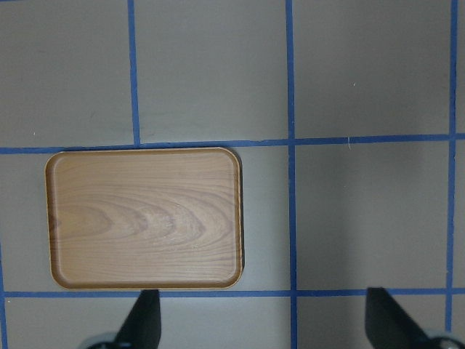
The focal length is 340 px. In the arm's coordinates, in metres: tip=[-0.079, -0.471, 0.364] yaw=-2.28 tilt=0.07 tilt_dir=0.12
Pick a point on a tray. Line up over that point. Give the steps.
Tray: pixel (141, 218)
Where the gripper would land: (255, 199)
Gap right in the image ≈ -0.183 m
Gap up in the image ≈ -0.031 m
Image right, in the arm's axes = (cos(yaw), sin(yaw)) = (cos(-2.28), sin(-2.28)) = (-0.651, -0.759)
Image up, in the arm's axes = (-sin(yaw), cos(yaw)) = (0.759, -0.651)
Move = gap right × image right + gap up × image up = -0.183 × (-0.651, -0.759) + (-0.031) × (0.759, -0.651) = (0.096, 0.159) m
Goal = tip + move = (-0.079, -0.471) + (0.096, 0.159) = (0.017, -0.312) m
Length of the move = √(0.096² + 0.159²) = 0.186 m
Lined up already (within 0.02 m)? 0.186 ≥ 0.02, so no
